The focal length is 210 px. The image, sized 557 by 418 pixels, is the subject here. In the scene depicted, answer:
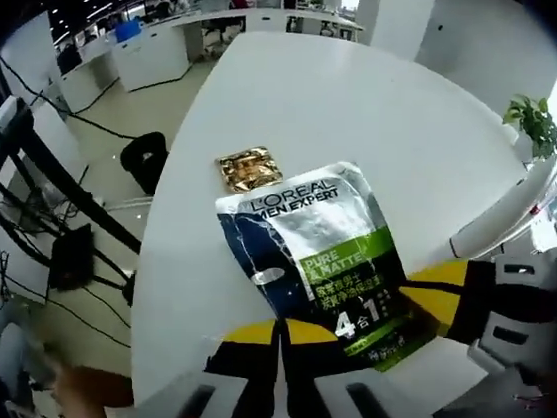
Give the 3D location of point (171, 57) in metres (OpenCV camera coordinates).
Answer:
(-1.178, -1.721, 1.682)

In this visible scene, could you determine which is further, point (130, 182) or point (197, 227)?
point (130, 182)

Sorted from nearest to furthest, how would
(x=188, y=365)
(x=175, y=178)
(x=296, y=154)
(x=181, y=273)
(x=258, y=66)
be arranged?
(x=188, y=365), (x=181, y=273), (x=175, y=178), (x=296, y=154), (x=258, y=66)

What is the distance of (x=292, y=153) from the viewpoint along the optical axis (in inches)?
9.98

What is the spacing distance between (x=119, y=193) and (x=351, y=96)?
141.1cm

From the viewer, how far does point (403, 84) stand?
17.98 inches

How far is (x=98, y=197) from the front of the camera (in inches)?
42.52

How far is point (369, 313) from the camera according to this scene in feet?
0.384

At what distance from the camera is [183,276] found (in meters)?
0.170

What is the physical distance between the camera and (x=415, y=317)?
110 millimetres

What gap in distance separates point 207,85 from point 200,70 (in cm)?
243.4

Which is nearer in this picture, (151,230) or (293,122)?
(151,230)

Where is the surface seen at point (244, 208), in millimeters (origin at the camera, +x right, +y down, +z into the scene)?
(-22, 0, 134)

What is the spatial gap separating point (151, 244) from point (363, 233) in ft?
0.631

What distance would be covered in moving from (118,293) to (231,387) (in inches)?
45.49

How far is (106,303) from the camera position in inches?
29.71

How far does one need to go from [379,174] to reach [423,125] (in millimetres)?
234

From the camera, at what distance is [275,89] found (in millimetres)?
345

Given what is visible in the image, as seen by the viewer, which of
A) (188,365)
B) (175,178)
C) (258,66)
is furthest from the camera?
(258,66)

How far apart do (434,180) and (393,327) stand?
245 mm

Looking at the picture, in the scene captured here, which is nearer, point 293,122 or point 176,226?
point 176,226

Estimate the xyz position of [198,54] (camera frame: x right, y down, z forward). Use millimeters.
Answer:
(-1126, -2237, 2268)

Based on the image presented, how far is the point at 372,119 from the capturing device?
12.42 inches
